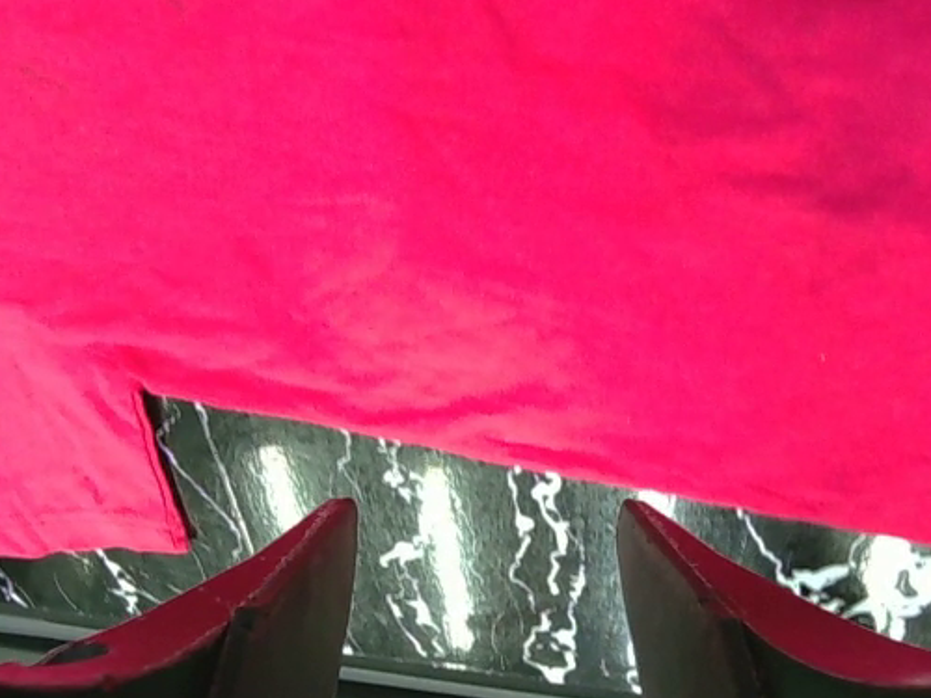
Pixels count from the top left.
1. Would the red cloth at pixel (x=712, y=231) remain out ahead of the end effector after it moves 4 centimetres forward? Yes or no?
yes
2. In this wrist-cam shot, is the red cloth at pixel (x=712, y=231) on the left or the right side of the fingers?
right
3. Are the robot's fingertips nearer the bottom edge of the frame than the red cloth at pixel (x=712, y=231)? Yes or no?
yes
